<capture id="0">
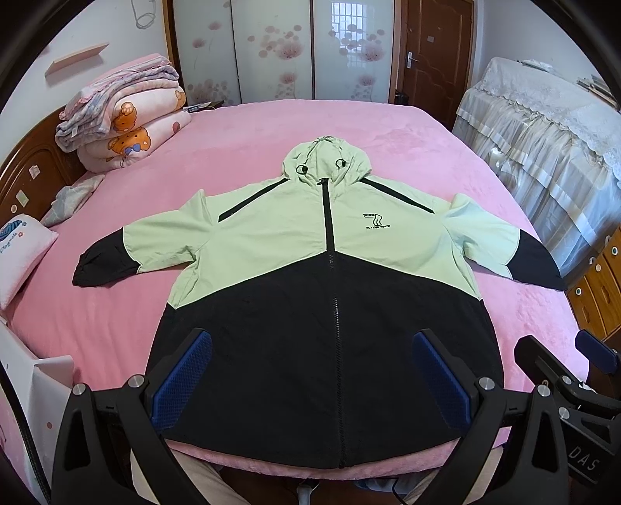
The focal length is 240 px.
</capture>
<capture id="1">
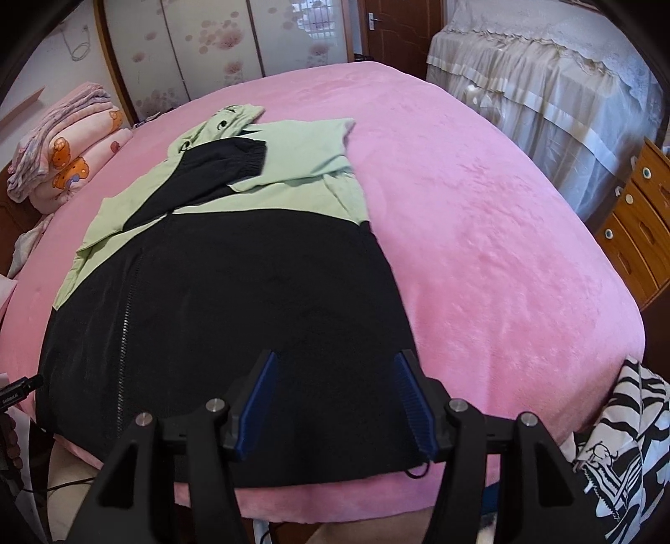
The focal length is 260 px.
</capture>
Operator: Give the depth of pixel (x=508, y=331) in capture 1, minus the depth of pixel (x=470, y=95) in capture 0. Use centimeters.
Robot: -105.2
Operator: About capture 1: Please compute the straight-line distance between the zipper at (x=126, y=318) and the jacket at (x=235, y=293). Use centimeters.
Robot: 14.7
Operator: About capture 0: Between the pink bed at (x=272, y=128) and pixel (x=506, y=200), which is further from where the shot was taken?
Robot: pink bed at (x=272, y=128)
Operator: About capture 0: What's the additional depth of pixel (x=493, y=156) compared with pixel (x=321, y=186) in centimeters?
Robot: 47.7
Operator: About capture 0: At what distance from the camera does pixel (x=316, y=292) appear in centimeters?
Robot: 36.9
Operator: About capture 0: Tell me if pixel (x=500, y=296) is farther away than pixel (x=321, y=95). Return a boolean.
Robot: False
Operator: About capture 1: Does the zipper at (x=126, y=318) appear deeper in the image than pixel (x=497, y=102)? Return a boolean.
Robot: False
